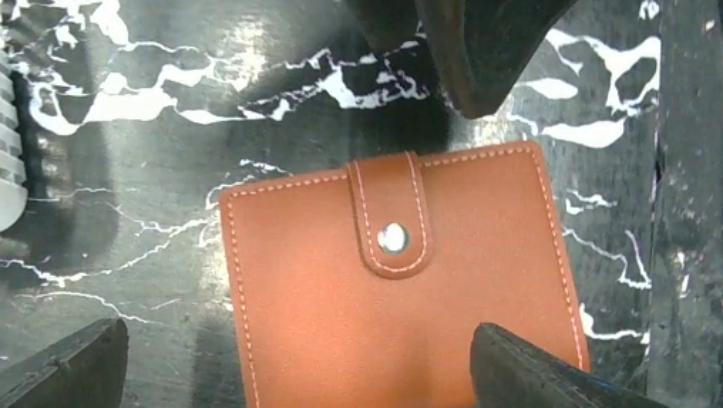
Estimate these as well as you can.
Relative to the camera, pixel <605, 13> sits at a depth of 224 millimeters.
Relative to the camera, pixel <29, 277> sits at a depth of 200 millimeters.
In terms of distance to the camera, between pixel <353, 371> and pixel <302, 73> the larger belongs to pixel <302, 73>.
